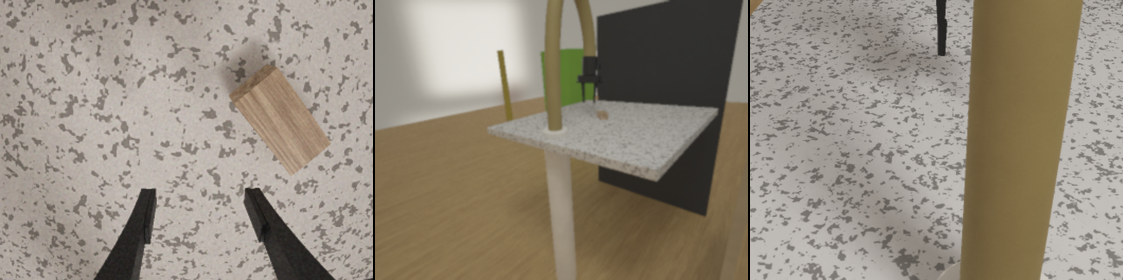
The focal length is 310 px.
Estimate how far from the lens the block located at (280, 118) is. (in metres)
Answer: 0.176
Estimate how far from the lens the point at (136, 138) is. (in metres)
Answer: 0.210
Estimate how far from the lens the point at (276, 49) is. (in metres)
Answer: 0.189
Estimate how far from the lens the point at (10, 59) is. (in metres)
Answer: 0.194
